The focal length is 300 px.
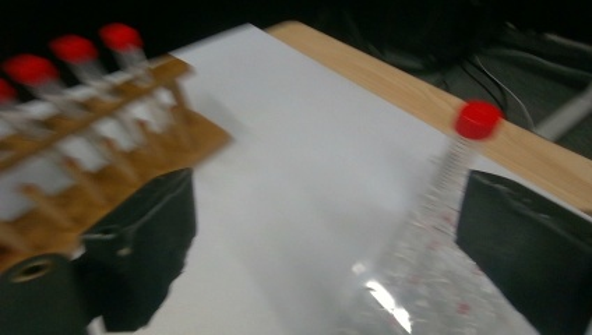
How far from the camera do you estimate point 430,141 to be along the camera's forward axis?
321mm

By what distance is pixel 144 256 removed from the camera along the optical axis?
6.2 cm

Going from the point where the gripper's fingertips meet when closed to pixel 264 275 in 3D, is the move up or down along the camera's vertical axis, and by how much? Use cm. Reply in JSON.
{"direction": "down", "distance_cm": 7.7}

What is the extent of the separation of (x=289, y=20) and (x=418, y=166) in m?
1.305

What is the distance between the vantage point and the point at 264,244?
0.252 meters

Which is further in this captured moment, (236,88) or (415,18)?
(415,18)

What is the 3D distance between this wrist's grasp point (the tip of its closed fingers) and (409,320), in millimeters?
147

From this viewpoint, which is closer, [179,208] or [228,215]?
[179,208]

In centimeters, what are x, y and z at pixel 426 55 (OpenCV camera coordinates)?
(62.4, -53.3, 143.9)

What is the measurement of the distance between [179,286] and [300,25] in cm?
52.0

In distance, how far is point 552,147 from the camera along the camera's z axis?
0.330m

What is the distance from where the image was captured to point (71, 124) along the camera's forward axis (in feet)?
0.784

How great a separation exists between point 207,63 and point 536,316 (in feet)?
1.582

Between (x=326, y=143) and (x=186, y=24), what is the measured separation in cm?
91.1

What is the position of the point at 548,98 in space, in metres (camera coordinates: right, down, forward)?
(1.126, -0.307, 1.343)

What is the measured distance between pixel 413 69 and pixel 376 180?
1407 millimetres

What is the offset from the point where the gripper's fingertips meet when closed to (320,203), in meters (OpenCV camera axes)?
(0.014, 0.026, 0.165)

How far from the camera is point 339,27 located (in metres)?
1.466

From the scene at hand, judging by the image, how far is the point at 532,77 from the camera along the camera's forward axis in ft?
4.794

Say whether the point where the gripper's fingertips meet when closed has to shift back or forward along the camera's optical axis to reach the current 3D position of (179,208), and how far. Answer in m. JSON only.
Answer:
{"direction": "back", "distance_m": 0.038}

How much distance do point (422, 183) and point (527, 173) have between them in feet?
0.393

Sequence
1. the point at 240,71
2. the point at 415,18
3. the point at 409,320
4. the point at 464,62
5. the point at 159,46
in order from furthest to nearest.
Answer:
the point at 464,62, the point at 415,18, the point at 159,46, the point at 240,71, the point at 409,320

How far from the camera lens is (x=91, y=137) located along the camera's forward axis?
26.6 cm

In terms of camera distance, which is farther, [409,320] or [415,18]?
[415,18]

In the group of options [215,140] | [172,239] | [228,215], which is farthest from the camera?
[215,140]

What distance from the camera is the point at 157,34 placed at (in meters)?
0.949

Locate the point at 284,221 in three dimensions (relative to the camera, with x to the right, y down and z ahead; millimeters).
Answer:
(-10, 47, 266)
